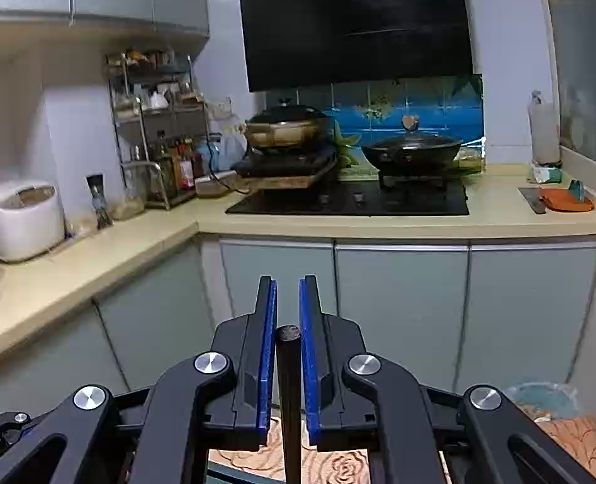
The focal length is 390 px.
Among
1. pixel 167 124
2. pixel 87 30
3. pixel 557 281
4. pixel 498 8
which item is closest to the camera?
pixel 557 281

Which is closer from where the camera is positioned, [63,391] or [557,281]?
[63,391]

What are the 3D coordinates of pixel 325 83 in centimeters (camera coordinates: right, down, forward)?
(10.0, -56.8, 131.3)

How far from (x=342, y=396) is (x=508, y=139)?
1.48 metres

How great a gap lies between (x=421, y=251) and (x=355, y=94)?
0.73m

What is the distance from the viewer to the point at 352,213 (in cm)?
107.4

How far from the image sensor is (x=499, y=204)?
1.00 m

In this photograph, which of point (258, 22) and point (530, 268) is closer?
point (530, 268)

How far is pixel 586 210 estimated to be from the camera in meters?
0.82

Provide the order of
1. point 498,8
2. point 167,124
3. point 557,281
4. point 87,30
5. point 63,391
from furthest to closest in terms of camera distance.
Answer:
1. point 167,124
2. point 498,8
3. point 87,30
4. point 557,281
5. point 63,391

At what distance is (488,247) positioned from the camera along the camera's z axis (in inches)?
35.46

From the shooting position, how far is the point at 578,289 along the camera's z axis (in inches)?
33.28

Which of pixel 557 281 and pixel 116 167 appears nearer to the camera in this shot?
pixel 557 281

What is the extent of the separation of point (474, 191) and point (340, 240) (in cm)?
48.9

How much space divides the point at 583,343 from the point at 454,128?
88.4 cm

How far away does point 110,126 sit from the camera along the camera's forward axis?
1.26 meters

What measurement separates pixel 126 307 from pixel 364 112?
1.08m

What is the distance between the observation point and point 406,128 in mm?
1139

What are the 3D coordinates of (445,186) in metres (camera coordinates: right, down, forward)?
(0.474, -0.168, 1.169)

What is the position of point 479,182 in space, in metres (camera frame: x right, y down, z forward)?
(0.635, -0.191, 1.235)

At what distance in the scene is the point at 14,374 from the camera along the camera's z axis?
0.59 metres

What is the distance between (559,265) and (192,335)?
110.0 centimetres

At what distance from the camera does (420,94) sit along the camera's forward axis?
131.4 cm
